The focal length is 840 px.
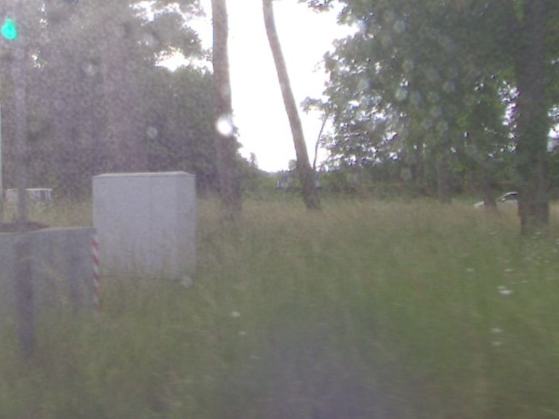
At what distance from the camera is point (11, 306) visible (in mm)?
6286

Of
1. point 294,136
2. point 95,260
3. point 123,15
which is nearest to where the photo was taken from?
point 95,260

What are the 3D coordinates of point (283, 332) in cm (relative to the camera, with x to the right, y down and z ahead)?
(1, 74, 532)

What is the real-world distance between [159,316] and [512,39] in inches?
511

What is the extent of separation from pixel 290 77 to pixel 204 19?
20.0 m

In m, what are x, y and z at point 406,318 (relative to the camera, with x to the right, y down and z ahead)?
(0.72, 0.61, 5.04)

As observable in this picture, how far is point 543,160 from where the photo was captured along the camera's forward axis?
1719 centimetres

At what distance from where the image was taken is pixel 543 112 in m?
17.2

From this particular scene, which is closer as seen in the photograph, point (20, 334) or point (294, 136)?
point (20, 334)

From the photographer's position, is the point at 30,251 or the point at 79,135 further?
the point at 79,135

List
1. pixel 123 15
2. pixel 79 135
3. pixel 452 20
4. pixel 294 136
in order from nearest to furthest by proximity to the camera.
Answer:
pixel 123 15 → pixel 452 20 → pixel 79 135 → pixel 294 136

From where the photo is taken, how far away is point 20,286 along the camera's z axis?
17.4 feet

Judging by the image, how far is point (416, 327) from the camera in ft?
14.4

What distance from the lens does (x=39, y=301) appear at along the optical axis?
5.86m

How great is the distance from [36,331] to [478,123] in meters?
14.9

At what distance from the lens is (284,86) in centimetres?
3259

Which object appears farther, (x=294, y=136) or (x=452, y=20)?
(x=294, y=136)

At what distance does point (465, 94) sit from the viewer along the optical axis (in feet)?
60.4

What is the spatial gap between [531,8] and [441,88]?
233cm

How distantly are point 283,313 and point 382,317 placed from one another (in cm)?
114

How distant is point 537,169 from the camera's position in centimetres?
1715

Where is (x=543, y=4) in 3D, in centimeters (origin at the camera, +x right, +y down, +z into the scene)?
(508, -385, 1721)

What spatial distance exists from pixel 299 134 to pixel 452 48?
51.8 feet
